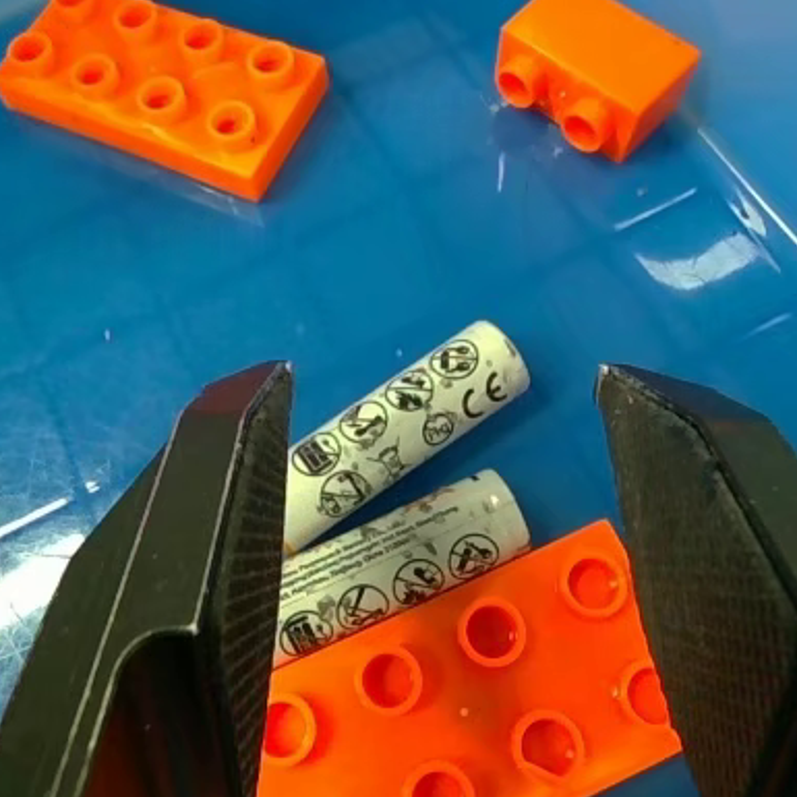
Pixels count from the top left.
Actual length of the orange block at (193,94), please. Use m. Around 0.062 meters, longest side.
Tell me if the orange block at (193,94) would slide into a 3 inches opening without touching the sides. Yep
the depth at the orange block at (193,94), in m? 0.166 meters, roughly.
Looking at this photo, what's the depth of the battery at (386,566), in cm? 12.2 centimeters.
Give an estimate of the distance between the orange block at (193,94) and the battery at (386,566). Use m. My estimate is 0.101 meters.
